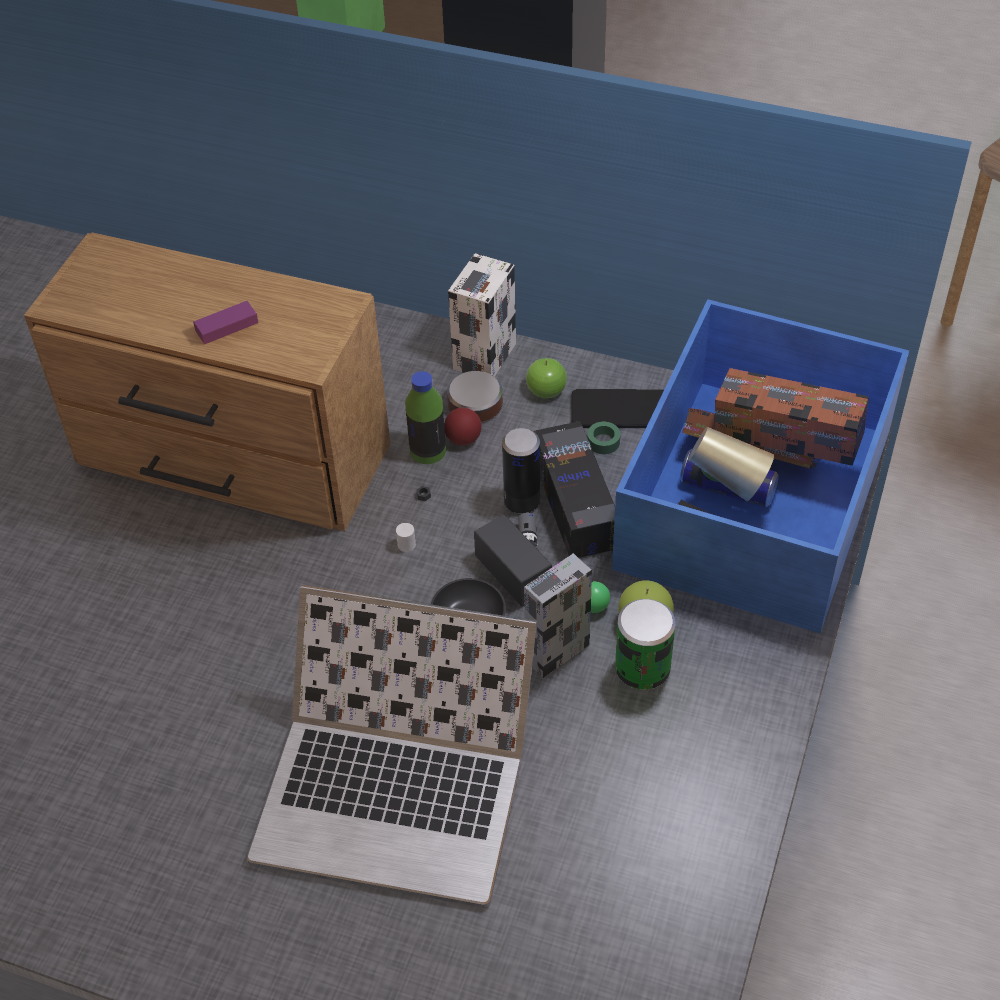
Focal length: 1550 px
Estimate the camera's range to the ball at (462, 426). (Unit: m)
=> Depth: 2.30 meters.
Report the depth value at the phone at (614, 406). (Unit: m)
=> The camera is 2.38 meters from the phone at (614, 406).
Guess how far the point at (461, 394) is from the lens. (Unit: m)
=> It's roughly 2.36 meters from the lens.
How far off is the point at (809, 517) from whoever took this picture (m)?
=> Roughly 2.23 meters from the viewpoint.
